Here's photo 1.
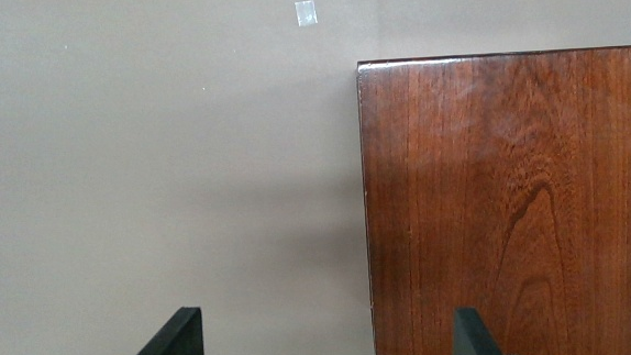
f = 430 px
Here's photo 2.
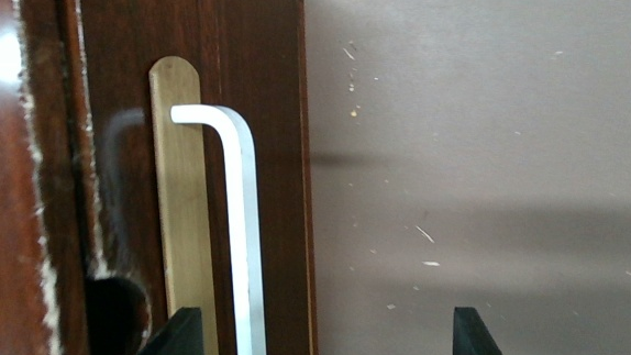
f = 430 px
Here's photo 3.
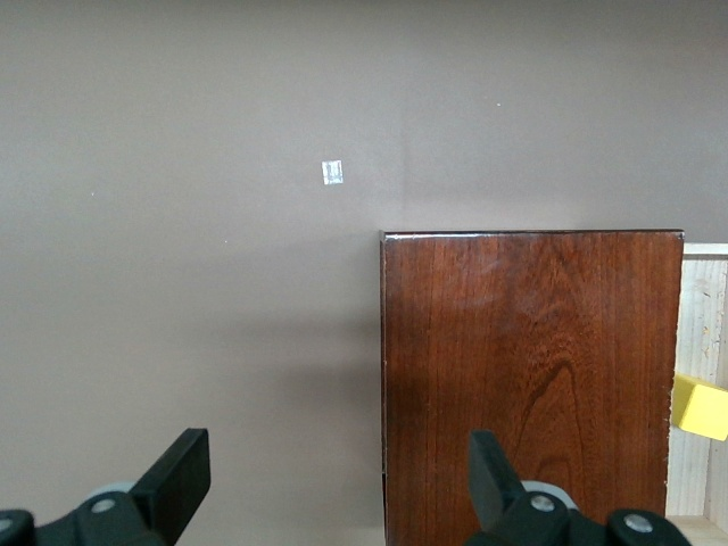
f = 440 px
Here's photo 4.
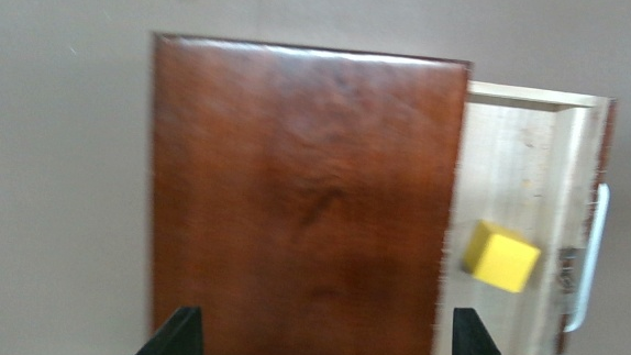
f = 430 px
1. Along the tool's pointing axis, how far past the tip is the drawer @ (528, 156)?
around 28.3 centimetres
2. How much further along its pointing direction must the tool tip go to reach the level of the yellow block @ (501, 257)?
around 23.9 centimetres
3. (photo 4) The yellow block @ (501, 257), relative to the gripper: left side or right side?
right
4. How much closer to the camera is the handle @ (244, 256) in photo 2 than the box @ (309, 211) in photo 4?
18.2 centimetres
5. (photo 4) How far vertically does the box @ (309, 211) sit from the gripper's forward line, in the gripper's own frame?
0.3 centimetres up
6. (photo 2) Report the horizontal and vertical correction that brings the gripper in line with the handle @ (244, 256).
3.5 centimetres left, 2.2 centimetres up
